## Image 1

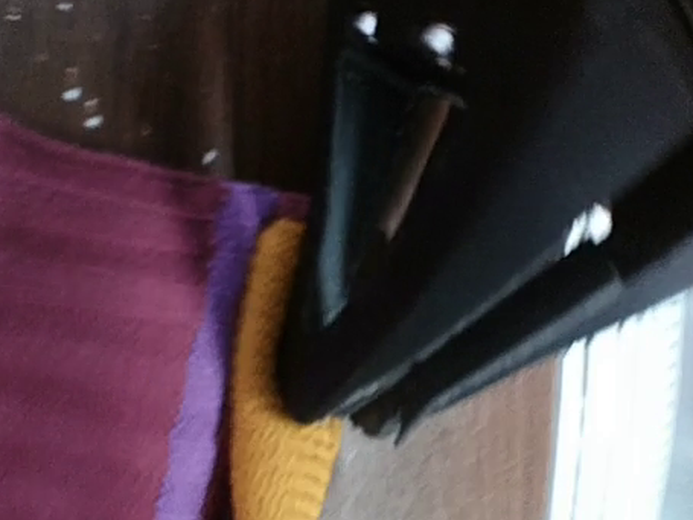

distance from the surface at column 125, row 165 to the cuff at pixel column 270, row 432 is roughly 5 cm
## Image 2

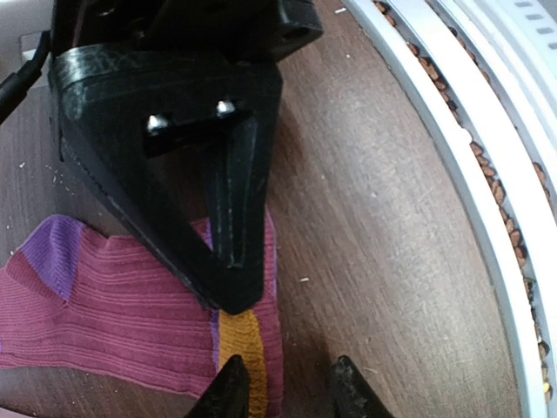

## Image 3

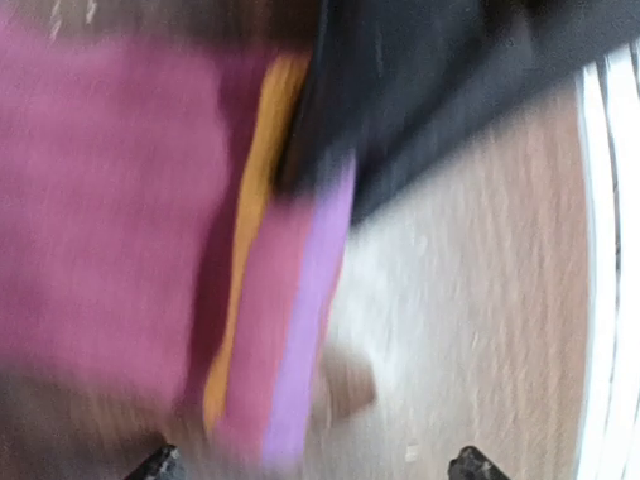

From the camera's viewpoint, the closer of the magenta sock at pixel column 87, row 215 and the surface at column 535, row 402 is the magenta sock at pixel column 87, row 215.
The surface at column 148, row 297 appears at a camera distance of 9 cm.
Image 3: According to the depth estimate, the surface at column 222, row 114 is 9 cm from the camera.
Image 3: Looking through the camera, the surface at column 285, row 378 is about 8 cm away.
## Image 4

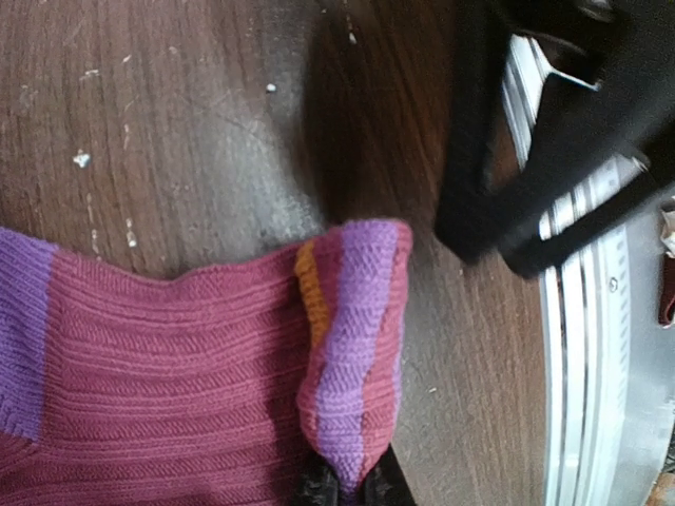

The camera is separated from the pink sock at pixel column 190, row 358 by 8 cm.
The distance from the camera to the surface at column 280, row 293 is 8 cm.
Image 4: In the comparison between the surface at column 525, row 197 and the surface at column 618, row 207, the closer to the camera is the surface at column 525, row 197.
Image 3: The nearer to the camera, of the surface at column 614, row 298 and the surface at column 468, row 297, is the surface at column 468, row 297.
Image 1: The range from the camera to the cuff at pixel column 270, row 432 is 8 cm.
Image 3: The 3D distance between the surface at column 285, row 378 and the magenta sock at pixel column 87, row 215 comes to 6 cm.
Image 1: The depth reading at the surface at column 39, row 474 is 7 cm.
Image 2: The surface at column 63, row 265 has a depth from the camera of 13 cm.
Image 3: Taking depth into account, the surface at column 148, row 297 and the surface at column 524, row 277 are 11 cm apart.
